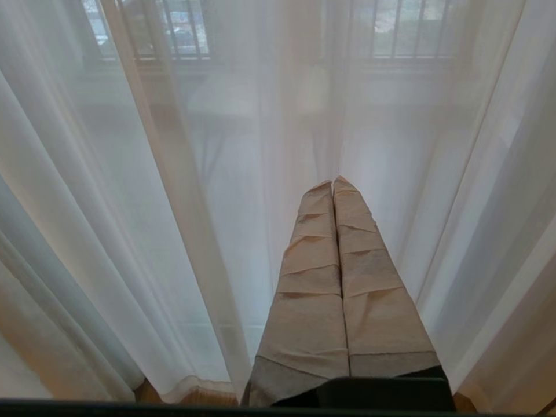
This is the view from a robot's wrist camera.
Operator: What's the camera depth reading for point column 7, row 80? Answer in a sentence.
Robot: The camera sees point column 7, row 80 at a depth of 0.612 m.
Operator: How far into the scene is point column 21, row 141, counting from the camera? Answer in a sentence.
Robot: The range from the camera to point column 21, row 141 is 0.643 m.
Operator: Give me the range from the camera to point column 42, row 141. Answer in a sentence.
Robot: From the lens, point column 42, row 141 is about 0.650 m away.
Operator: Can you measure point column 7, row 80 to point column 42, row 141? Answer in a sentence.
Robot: As the crow flies, point column 7, row 80 to point column 42, row 141 is 0.098 m.
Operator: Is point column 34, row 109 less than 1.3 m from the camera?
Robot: Yes.
